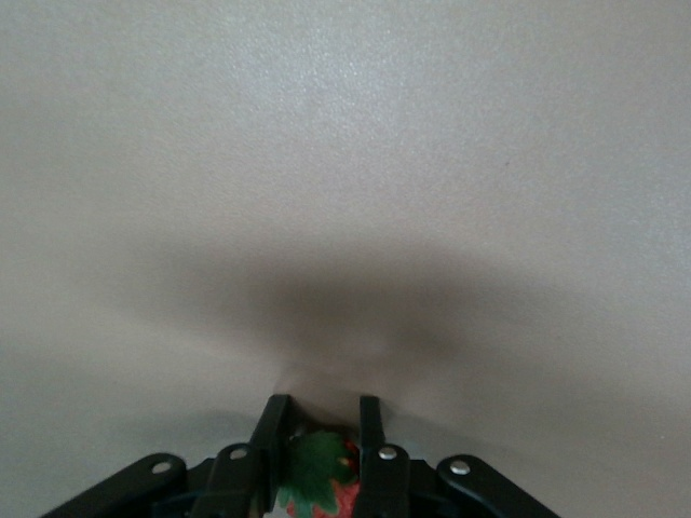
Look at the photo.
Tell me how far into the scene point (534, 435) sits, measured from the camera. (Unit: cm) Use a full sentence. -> From the viewpoint of this photo, point (534, 435) is 15 cm away.
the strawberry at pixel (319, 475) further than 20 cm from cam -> No
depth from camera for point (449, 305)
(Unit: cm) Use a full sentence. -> From the lens, point (449, 305) is about 15 cm away.
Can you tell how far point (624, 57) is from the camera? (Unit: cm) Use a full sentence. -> Point (624, 57) lies at roughly 13 cm from the camera.
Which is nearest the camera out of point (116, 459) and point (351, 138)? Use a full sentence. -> Of point (116, 459) and point (351, 138), nearest the camera position is point (351, 138).
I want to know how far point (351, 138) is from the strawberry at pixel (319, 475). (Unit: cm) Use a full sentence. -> As the crow flies, point (351, 138) to the strawberry at pixel (319, 475) is 11 cm.
